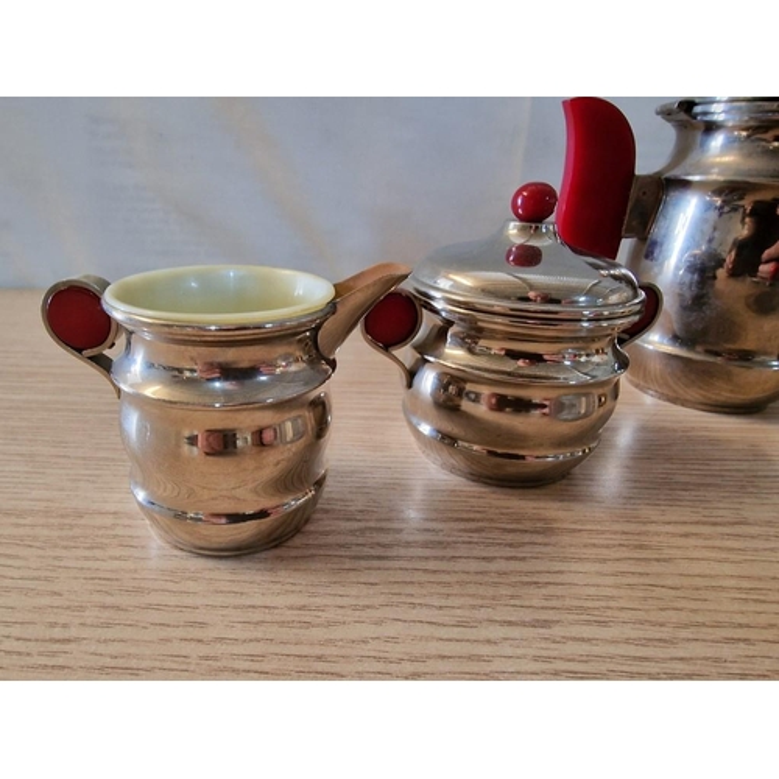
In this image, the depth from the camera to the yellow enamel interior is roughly 32.1 centimetres.
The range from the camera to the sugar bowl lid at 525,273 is 32.3 centimetres.
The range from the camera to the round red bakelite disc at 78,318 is 29.6 centimetres.
